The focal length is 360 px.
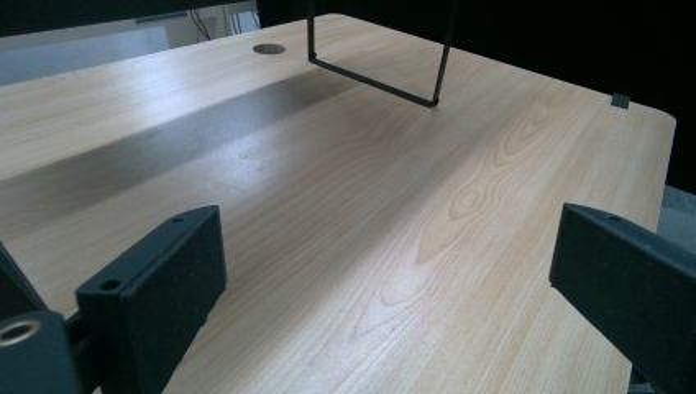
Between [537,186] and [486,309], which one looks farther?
[537,186]

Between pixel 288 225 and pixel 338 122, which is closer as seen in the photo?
pixel 288 225

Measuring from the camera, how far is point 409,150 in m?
0.409

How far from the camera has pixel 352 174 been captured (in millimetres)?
360

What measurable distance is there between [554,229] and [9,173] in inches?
19.10

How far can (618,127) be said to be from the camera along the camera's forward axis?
0.509 meters

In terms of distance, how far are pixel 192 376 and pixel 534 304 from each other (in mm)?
232

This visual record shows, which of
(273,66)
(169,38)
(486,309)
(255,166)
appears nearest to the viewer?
(486,309)

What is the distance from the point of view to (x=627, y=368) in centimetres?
22.9

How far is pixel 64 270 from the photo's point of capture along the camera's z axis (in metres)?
0.238

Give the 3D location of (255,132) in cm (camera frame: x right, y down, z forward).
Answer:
(-10.5, -7.4, 40.2)

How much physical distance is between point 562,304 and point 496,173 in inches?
6.56

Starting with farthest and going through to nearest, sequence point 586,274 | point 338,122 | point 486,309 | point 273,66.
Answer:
point 273,66 > point 338,122 > point 486,309 > point 586,274

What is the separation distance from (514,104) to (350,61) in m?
0.275

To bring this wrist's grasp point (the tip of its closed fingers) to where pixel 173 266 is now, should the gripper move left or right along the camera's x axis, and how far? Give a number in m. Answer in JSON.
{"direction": "left", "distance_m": 0.047}

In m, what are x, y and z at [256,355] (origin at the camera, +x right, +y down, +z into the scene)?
(-0.054, 0.092, 0.208)

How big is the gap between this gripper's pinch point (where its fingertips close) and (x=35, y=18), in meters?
0.150

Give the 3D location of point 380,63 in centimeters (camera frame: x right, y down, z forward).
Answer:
(5.5, -23.3, 61.7)

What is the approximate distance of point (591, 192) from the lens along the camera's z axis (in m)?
0.376

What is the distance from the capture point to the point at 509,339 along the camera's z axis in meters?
0.236

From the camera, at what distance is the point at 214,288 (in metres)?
0.091

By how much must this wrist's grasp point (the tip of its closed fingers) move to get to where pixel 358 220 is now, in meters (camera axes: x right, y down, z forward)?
(-0.001, 0.013, 0.194)

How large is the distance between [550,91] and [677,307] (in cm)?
62.9

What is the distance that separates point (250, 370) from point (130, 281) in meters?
0.160

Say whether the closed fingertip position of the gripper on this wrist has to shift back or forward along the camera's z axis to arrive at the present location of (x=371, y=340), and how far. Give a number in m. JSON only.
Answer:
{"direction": "forward", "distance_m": 0.110}

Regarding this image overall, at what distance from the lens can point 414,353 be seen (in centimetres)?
22.0
